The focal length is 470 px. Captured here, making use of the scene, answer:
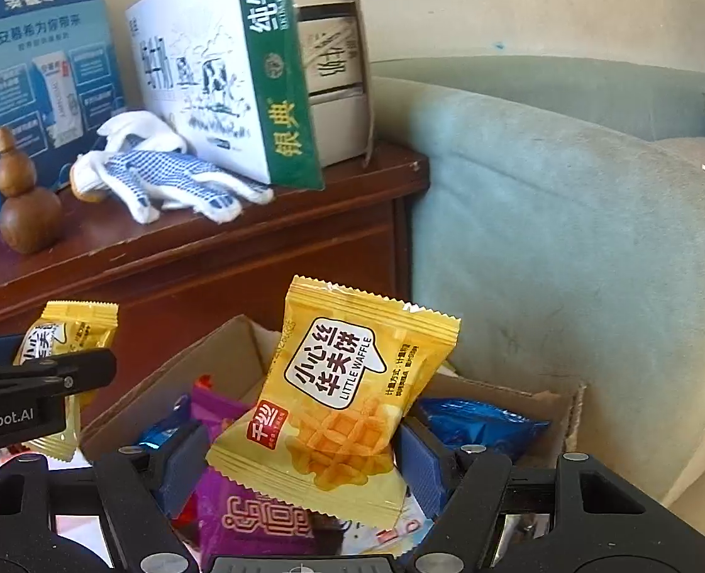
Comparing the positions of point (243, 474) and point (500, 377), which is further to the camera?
point (500, 377)

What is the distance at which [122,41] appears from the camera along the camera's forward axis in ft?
1.73

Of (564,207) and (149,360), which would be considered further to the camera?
(149,360)

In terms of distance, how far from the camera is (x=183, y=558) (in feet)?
0.18

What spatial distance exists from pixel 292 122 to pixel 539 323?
22.4 cm

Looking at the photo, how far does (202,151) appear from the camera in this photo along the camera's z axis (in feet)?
1.48

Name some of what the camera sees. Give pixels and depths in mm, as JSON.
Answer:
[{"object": "open cardboard snack box", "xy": [202, 364], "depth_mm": 364}, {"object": "pale green sofa", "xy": [585, 231], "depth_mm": 256}]

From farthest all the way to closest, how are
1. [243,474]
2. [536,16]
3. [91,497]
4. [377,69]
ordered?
[536,16] → [377,69] → [243,474] → [91,497]

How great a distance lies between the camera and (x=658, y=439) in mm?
232

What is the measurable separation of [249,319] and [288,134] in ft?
0.54

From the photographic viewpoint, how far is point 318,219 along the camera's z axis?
39.1cm

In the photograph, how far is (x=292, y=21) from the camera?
0.27m

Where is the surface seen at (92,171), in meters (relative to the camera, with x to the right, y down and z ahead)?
(-0.232, -0.108, 0.368)

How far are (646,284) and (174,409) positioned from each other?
334mm

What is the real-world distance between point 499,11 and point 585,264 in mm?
743

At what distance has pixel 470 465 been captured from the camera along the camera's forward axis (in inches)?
3.61

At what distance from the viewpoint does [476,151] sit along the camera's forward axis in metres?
0.33

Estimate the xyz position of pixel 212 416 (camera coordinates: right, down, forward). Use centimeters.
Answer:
(-7.8, 7.3, 24.9)
